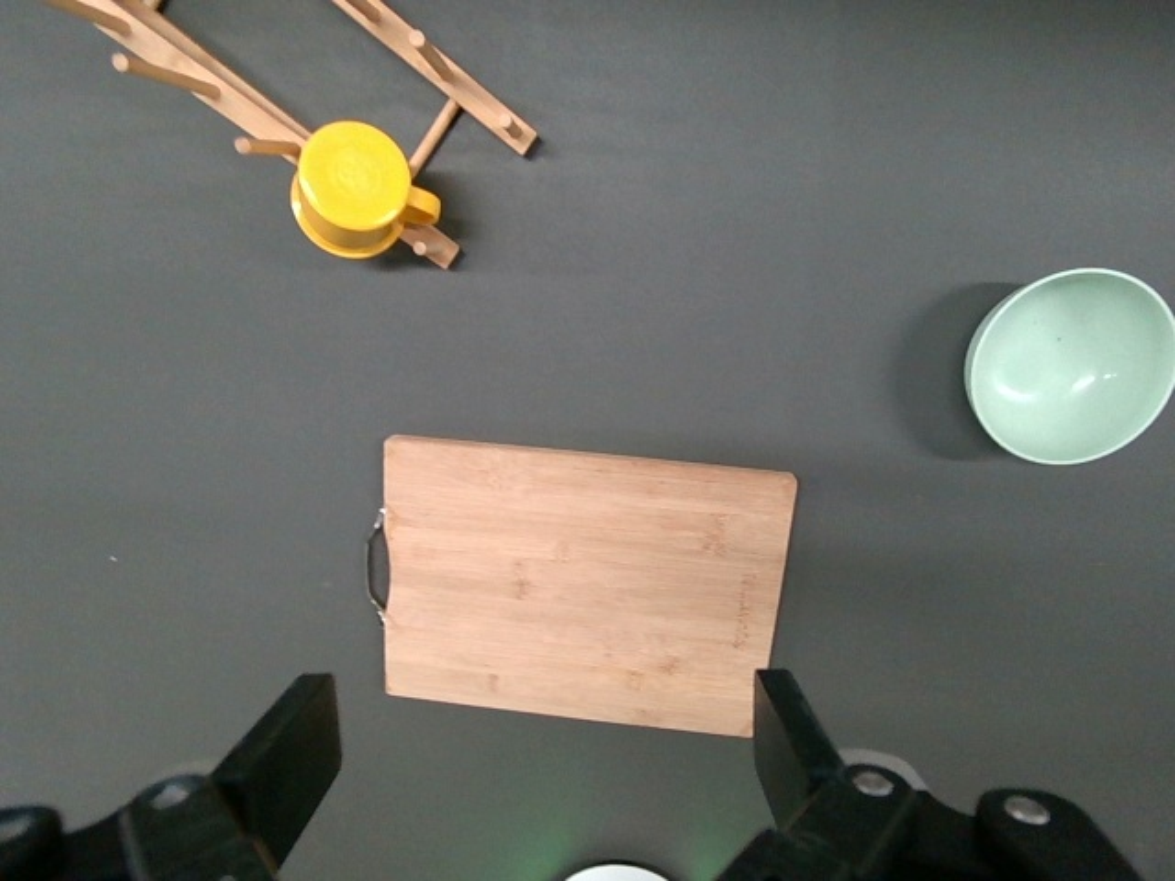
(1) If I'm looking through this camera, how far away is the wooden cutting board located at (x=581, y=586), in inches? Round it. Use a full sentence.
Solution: From where the picture was taken, the wooden cutting board located at (x=581, y=586) is about 23 inches away.
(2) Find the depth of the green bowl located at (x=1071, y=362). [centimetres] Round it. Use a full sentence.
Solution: In camera coordinates, the green bowl located at (x=1071, y=362) has a depth of 52 centimetres.
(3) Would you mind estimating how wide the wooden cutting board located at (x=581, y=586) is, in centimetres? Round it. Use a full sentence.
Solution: Width-wise, the wooden cutting board located at (x=581, y=586) comes in at 33 centimetres.
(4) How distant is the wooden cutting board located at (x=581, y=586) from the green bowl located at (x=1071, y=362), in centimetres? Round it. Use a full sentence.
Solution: The vector from the green bowl located at (x=1071, y=362) to the wooden cutting board located at (x=581, y=586) has a length of 41 centimetres.
